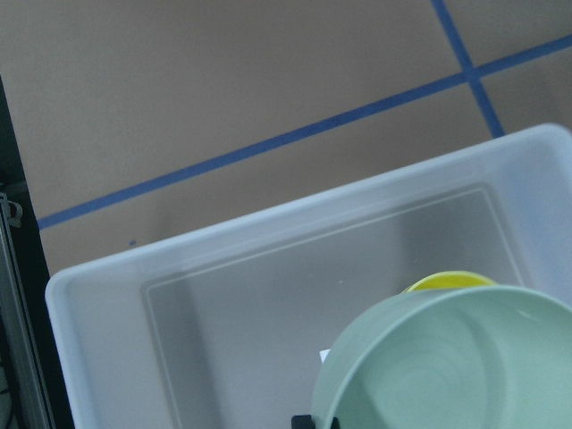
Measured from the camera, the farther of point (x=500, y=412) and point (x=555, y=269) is point (x=555, y=269).
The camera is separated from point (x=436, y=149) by 34.1 cm.
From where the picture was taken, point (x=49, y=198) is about 37.1 cm away.
